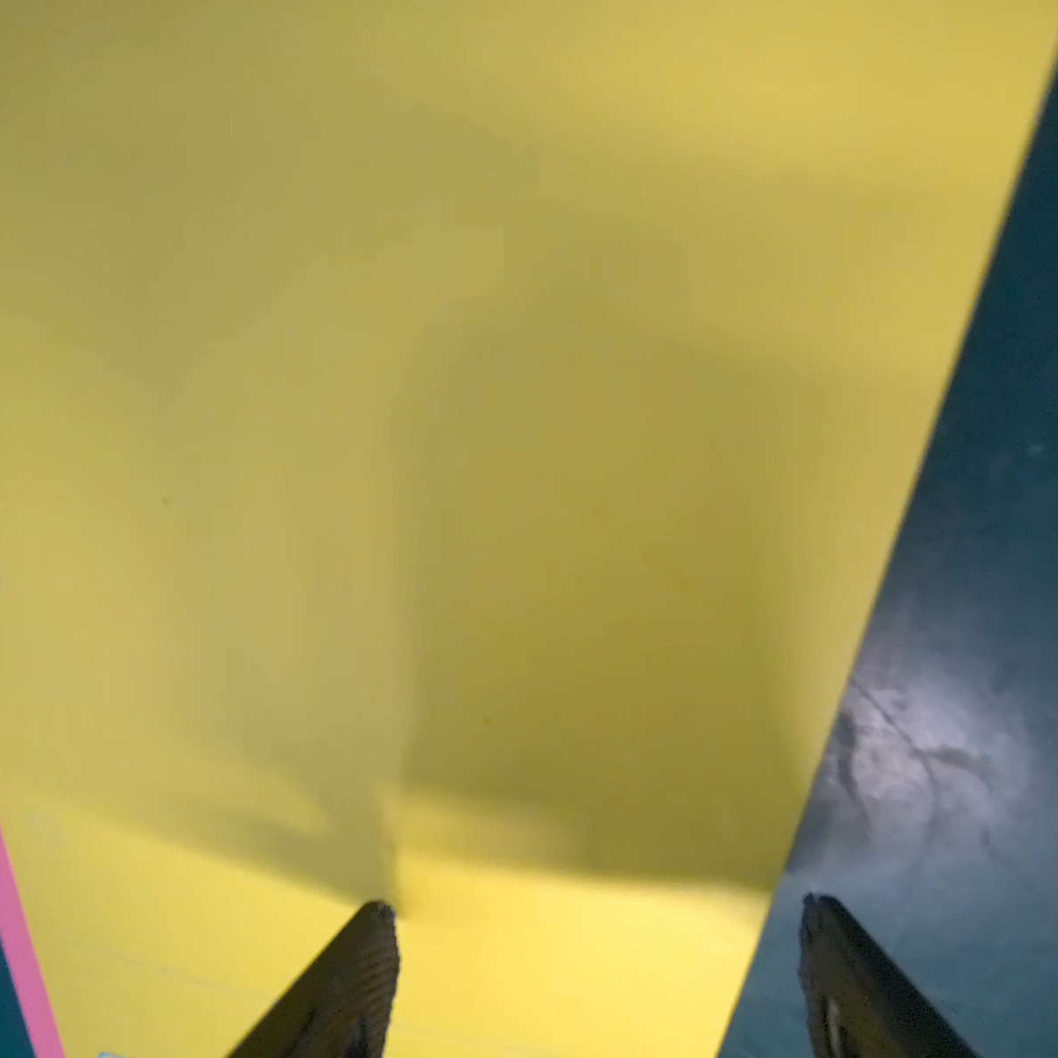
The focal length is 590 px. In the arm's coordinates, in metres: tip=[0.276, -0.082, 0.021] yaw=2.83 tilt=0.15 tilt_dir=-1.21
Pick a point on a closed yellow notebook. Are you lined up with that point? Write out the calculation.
Closed yellow notebook: pixel (312, 458)
Going straight down, the gripper lands at: (607, 840)
Offset right in the picture ≈ -0.044 m
Offset up in the picture ≈ 0.064 m
Picture right, in the arm's axes = (cos(yaw), sin(yaw)) = (cos(2.83), sin(2.83)) = (-0.952, 0.307)
Picture up, in the arm's axes = (-sin(yaw), cos(yaw)) = (-0.307, -0.952)
Move = offset right × picture right + offset up × picture up = -0.044 × (-0.952, 0.307) + 0.064 × (-0.307, -0.952) = (0.022, -0.074) m
New position = tip + move = (0.276, -0.082) + (0.022, -0.074) = (0.298, -0.156) m
Length of the move = √(0.022² + (-0.074)²) = 0.077 m
Lined up (within 0.02 m)? 0.077 ≥ 0.02, so no
